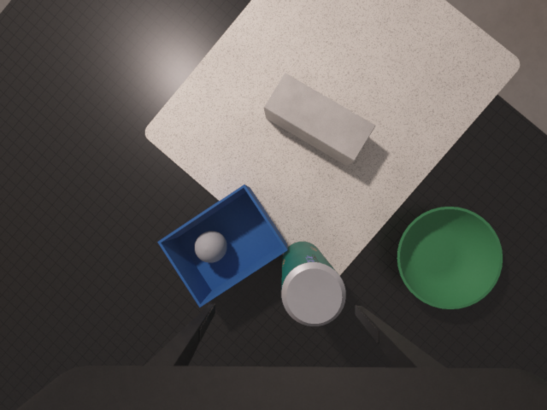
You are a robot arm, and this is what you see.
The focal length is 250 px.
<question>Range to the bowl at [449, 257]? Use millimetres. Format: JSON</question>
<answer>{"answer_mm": 329}</answer>
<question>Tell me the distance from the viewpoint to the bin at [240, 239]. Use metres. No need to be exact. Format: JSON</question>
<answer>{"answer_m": 0.34}</answer>
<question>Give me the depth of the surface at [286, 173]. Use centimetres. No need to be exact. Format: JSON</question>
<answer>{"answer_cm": 34}</answer>
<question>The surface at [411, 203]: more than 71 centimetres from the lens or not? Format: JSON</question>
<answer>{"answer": false}</answer>
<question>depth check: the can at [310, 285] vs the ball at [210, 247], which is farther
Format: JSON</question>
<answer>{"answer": "ball"}</answer>
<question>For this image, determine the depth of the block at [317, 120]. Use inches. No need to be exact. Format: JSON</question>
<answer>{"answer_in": 12}</answer>
